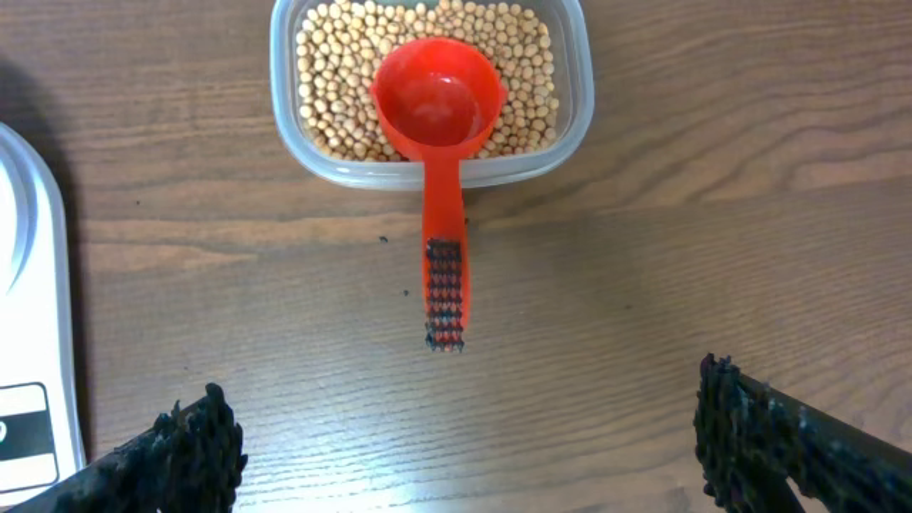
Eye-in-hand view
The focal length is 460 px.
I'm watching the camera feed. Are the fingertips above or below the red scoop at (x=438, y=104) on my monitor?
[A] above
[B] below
B
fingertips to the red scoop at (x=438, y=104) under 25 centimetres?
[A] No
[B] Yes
B
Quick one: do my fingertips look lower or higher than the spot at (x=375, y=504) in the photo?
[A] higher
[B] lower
A
